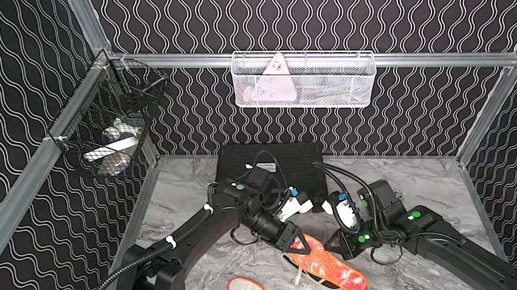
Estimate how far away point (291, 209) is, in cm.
76.1
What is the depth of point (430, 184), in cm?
115.1
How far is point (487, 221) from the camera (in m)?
1.110
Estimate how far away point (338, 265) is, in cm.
79.2
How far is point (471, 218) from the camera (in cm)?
106.1
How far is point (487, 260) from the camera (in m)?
0.493
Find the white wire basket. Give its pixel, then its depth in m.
(274, 78), 0.941 m
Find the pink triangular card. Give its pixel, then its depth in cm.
(283, 88), 88.9 cm
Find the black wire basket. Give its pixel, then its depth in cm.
(103, 132), 85.4 cm
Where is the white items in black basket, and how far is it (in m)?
(119, 140), 0.764 m
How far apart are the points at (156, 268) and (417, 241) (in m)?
0.434
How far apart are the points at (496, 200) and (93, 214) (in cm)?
124.3
